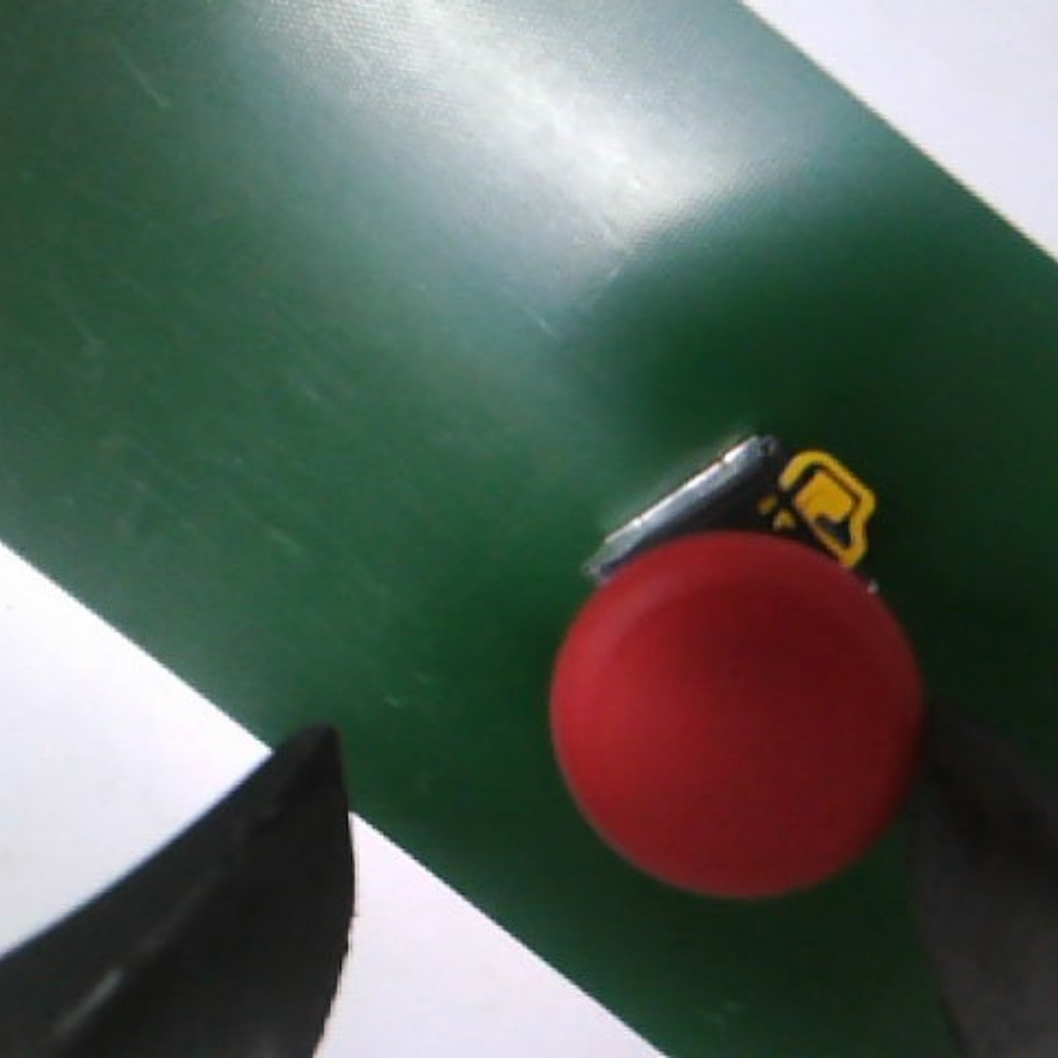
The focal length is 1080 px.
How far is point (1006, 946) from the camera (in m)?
0.091
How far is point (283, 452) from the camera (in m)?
0.184
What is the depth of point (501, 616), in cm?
18.6
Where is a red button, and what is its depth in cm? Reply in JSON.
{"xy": [739, 688], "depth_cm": 11.1}
